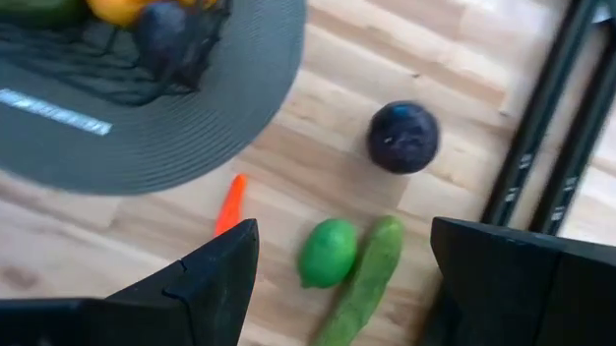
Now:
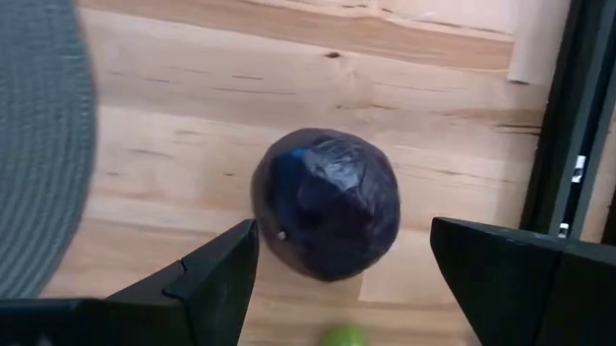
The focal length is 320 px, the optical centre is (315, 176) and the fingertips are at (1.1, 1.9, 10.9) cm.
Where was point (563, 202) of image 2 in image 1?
[514, 178]
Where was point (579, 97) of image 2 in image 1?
[530, 126]
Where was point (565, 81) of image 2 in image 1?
[526, 118]
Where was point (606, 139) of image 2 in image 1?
[542, 155]
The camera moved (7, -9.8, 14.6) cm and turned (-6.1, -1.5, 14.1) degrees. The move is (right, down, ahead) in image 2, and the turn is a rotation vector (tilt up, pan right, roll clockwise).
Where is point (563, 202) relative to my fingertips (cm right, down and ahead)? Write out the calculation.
In image 1: (514, 178)
Lens distortion: small
Corrected for the turn = (514, 178) rotated by (6.1, 1.5, -14.1) degrees = (519, 93)
Shift in y = 93 − 202 = -109 px
Pixels from centre = 93 − 176 = -83 px
Depth = (focal length × move down − pixels from centre × move ahead) ÷ shift = (320 × (-9.8) − (-83) × 14.6) ÷ (-109) = (-3136 − (-1211.8)) ÷ (-109) = -1924.2 ÷ (-109) = 17.7 cm
Right of the camera ≈ 13.9 cm
Down from the camera ≈ 1.5 cm
From the fingertips = (right, down, depth) − fingertips = (13.9, 1.5, 17.7) − (1.1, 1.9, 10.9) = (12.8, -0.4, 6.8) cm
Between the fingers? no
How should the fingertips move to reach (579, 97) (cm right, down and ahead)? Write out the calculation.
In image 1: (530, 126)
Lens distortion: small
Corrected for the turn = (530, 126) rotated by (6.1, 1.5, -14.1) degrees = (525, 34)
Shift in y = 34 − 97 = -63 px
Pixels from centre = 34 − 176 = -142 px
Depth = (focal length × move down − pixels from centre × move ahead) ÷ shift = (320 × (-9.8) − (-142) × 14.6) ÷ (-63) = (-3136 − (-2073.2)) ÷ (-63) = -1062.8 ÷ (-63) = 16.9 cm
Right of the camera ≈ 14.1 cm
Down from the camera ≈ -4.3 cm
From the fingertips = (right, down, depth) − fingertips = (14.1, -4.3, 16.9) − (1.1, 1.9, 10.9) = (13.0, -6.2, 6.0) cm
Between the fingers? no
